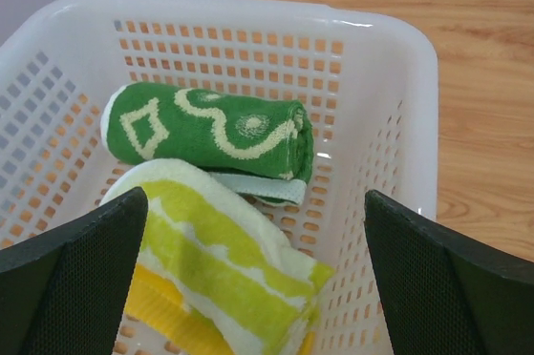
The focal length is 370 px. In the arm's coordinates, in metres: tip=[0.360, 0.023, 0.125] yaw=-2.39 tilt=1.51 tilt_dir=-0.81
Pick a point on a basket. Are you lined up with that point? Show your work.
Basket: pixel (28, 166)
Spot straight below the gripper: (268, 256)
Error right in the picture ~ -0.164 m
Error up in the picture ~ 0.070 m
Picture right, in the arm's axes = (cos(yaw), sin(yaw)) = (cos(-2.39), sin(-2.39)) = (-0.731, -0.683)
Picture up, in the arm's axes = (-sin(yaw), cos(yaw)) = (0.683, -0.731)
Move = error right * picture right + error up * picture up = -0.164 * (-0.731, -0.683) + 0.070 * (0.683, -0.731) = (0.168, 0.061) m
New position = tip + move = (0.360, 0.023) + (0.168, 0.061) = (0.528, 0.084) m
Length of the move = sqrt(0.168**2 + 0.061**2) = 0.179 m
Lined up (within 0.02 m)? 0.179 >= 0.02, so no
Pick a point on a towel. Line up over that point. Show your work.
Towel: pixel (253, 142)
Spot straight below the gripper: (268, 256)
Error right in the picture ~ -0.007 m
Error up in the picture ~ 0.064 m
Picture right, in the arm's axes = (cos(yaw), sin(yaw)) = (cos(-2.39), sin(-2.39)) = (-0.731, -0.683)
Picture up, in the arm's axes = (-sin(yaw), cos(yaw)) = (0.683, -0.731)
Move = error right * picture right + error up * picture up = -0.007 * (-0.731, -0.683) + 0.064 * (0.683, -0.731) = (0.049, -0.042) m
New position = tip + move = (0.360, 0.023) + (0.049, -0.042) = (0.409, -0.019) m
Length of the move = sqrt(0.049**2 + (-0.042)**2) = 0.065 m
Lined up before moving (within 0.02 m)? 0.065 >= 0.02, so no
